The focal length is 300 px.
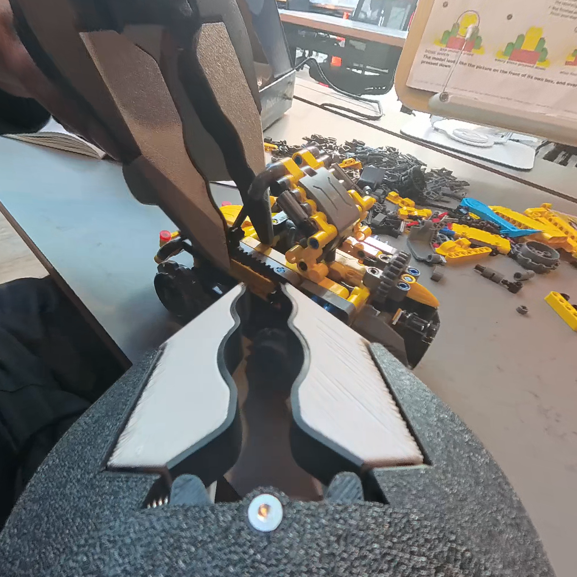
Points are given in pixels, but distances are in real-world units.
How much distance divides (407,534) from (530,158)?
71.7 cm

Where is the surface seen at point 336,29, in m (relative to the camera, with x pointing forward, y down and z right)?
(1.850, -1.393, 0.241)

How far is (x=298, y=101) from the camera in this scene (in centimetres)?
68.8

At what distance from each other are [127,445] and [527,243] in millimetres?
384

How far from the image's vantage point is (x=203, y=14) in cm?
14.5

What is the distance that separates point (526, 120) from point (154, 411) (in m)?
0.606

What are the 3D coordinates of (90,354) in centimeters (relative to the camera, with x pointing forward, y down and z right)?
(30.8, 7.3, -21.6)

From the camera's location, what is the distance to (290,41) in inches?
88.60

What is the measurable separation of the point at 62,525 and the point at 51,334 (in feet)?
1.095

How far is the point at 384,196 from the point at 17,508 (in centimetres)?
39.6

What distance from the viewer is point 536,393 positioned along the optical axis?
0.202 m

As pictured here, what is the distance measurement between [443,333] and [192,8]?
23.6 centimetres

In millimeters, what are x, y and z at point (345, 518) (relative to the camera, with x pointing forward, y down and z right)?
(48, 39, 9)

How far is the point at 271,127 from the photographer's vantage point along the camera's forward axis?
528 millimetres

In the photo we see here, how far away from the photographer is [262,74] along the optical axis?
49.0cm

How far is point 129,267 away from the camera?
0.228 m

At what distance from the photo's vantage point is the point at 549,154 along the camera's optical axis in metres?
2.179

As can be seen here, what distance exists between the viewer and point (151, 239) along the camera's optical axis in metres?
0.258
